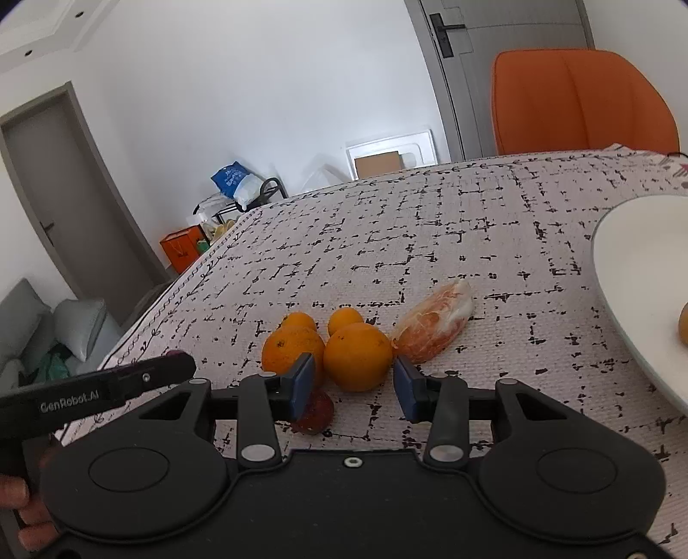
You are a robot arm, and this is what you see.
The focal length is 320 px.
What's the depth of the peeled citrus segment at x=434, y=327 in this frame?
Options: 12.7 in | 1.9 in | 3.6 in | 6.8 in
6.8 in
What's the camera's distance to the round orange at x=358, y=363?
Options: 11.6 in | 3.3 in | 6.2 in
6.2 in
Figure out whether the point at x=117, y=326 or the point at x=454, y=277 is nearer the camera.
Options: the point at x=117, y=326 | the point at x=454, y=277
the point at x=454, y=277
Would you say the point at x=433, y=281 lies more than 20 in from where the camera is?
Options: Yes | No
No
